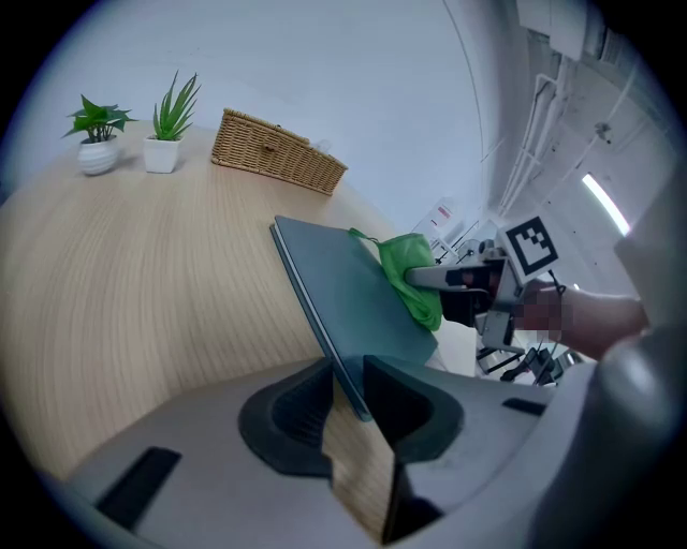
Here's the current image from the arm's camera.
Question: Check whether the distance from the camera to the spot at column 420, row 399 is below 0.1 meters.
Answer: yes

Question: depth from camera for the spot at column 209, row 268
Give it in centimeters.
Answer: 10.5 centimeters

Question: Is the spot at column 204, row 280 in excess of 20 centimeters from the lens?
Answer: no

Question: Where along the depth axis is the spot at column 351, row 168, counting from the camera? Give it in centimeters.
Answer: 92.7 centimeters

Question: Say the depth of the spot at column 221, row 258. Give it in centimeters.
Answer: 11.6 centimeters

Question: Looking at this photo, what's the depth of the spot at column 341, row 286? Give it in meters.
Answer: 0.167 meters

